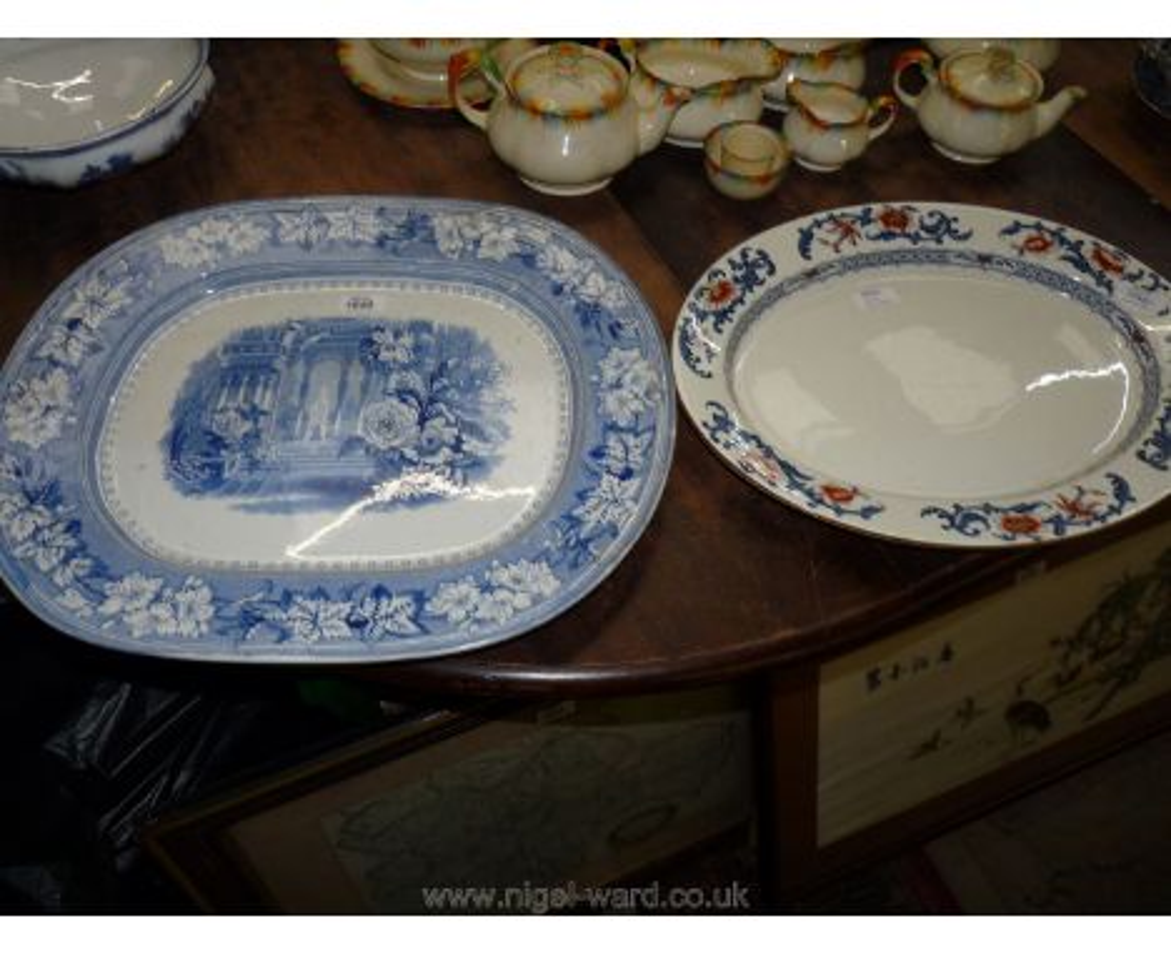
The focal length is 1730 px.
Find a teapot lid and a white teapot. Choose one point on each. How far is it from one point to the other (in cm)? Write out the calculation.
Teapot lid: pixel (566, 81), depth ≈ 159.7 cm
White teapot: pixel (566, 116), depth ≈ 154.1 cm
Offset across the image ≈ 4.4 cm
Depth offset = 159.7 - 154.1 = 5.6 cm
Total distance = sqrt(offset across the image^2 + depth offset^2) = sqrt(4.4^2 + 5.6^2) = 7.1 cm
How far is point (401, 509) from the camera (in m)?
1.426
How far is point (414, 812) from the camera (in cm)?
169.9
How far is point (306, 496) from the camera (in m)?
1.437
